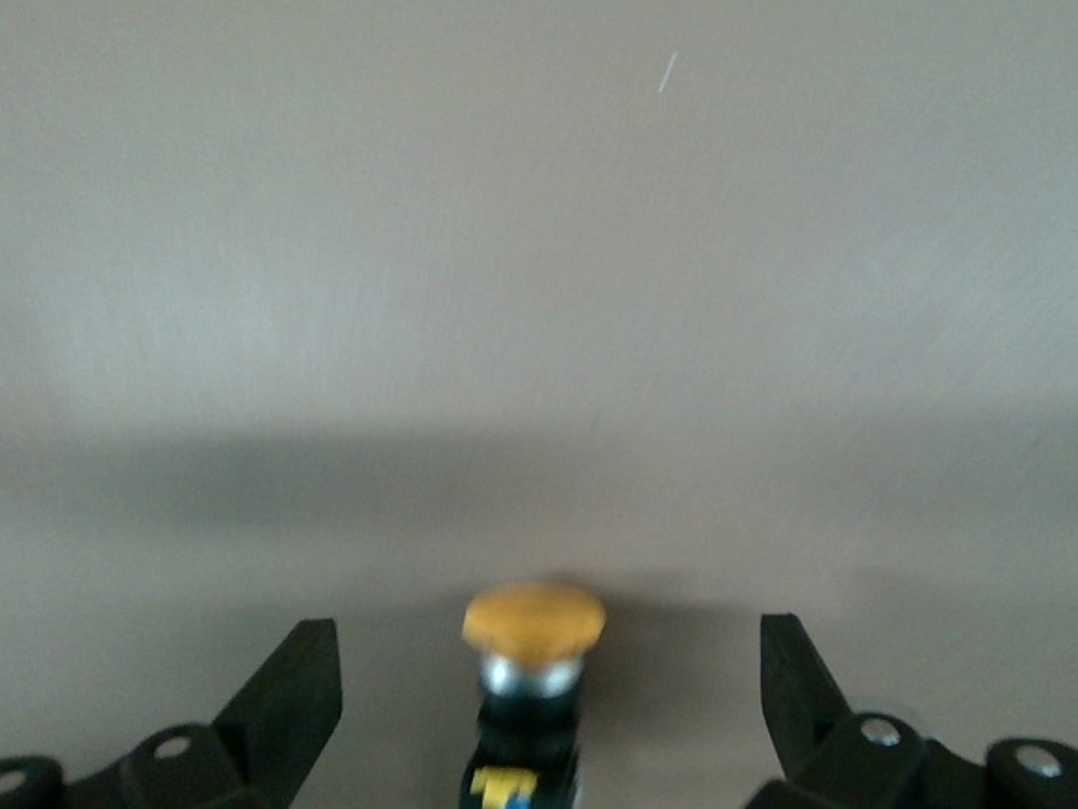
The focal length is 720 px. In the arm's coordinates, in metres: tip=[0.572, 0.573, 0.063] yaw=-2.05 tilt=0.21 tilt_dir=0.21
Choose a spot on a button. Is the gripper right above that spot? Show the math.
Button: at (533, 661)
Where the gripper would land: (587, 568)
Gap right in the picture ≈ -0.010 m
Gap up in the picture ≈ -0.018 m
Picture right, in the arm's axes = (cos(yaw), sin(yaw)) = (cos(-2.05), sin(-2.05)) = (-0.461, -0.887)
Picture up, in the arm's axes = (-sin(yaw), cos(yaw)) = (0.887, -0.461)
Move = gap right × picture right + gap up × picture up = -0.010 × (-0.461, -0.887) + (-0.018) × (0.887, -0.461) = (-0.011, 0.017) m
New position = tip + move = (0.572, 0.573) + (-0.011, 0.017) = (0.561, 0.590) m
Distance to move = √((-0.011)² + 0.017²) = 0.02025 m
Lined up (within 0.02 m)? 0.02025 ≥ 0.02, so no
